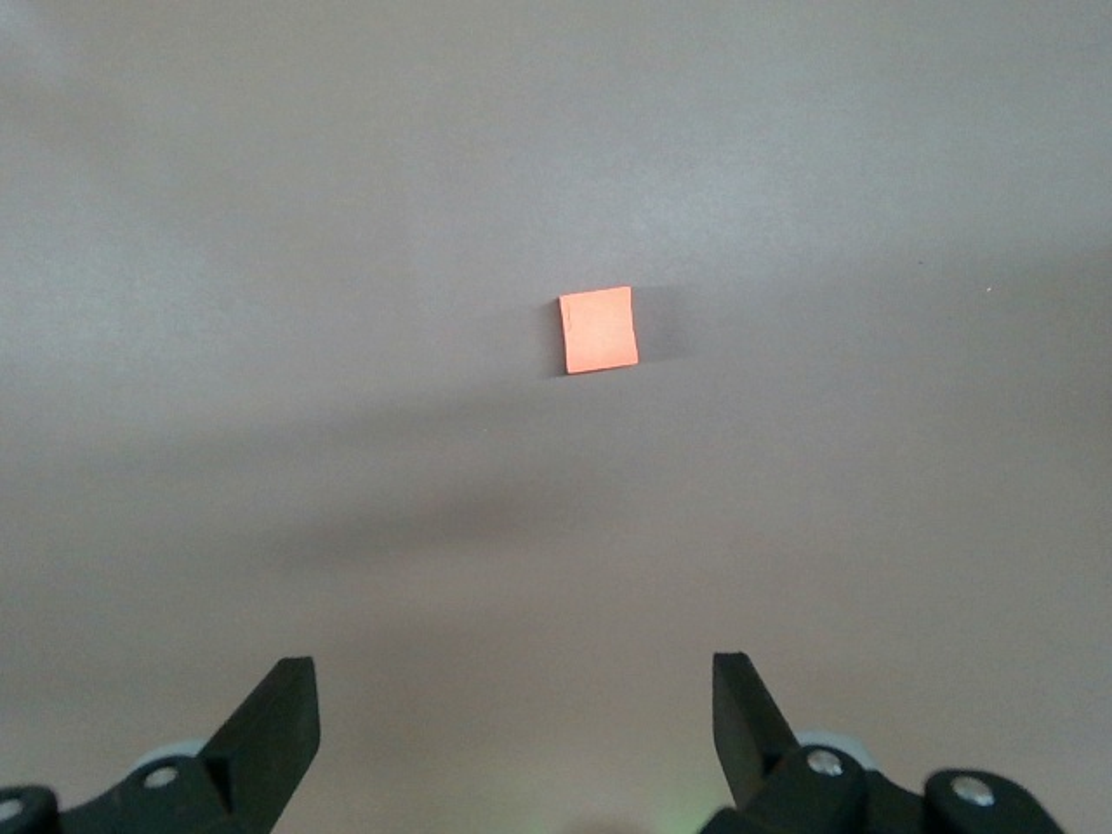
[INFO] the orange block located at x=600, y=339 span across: 0.059 meters
